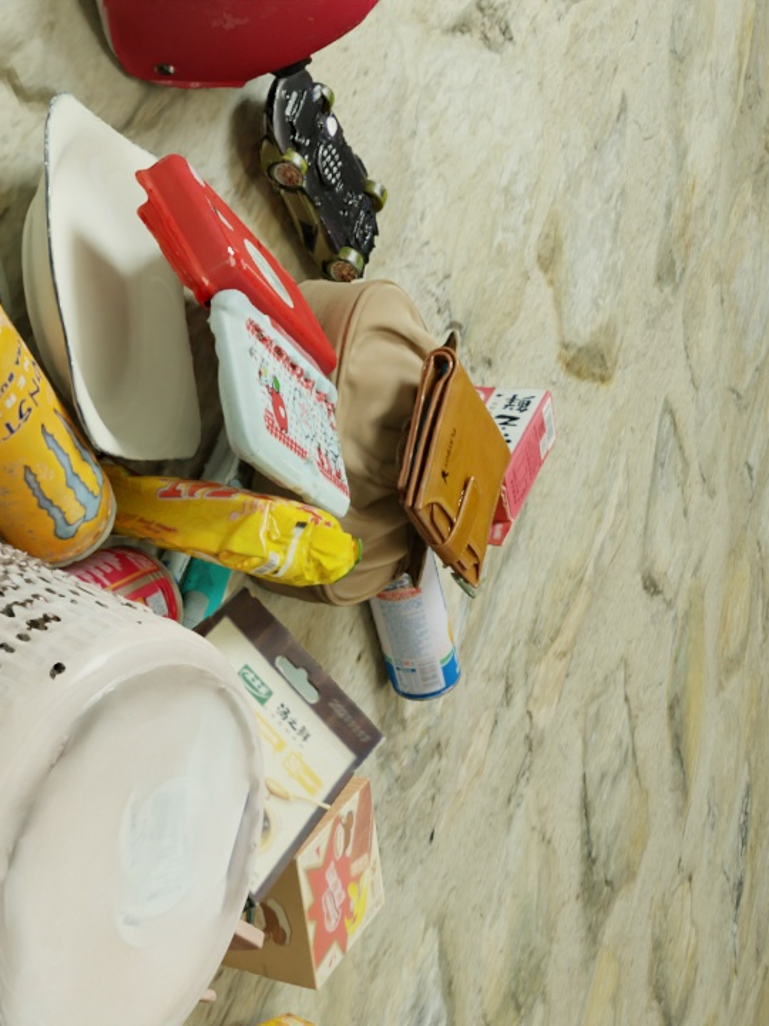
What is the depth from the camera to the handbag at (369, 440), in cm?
82.8
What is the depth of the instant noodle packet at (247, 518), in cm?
65.7
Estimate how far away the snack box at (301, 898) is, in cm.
80.0
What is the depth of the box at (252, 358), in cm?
67.2
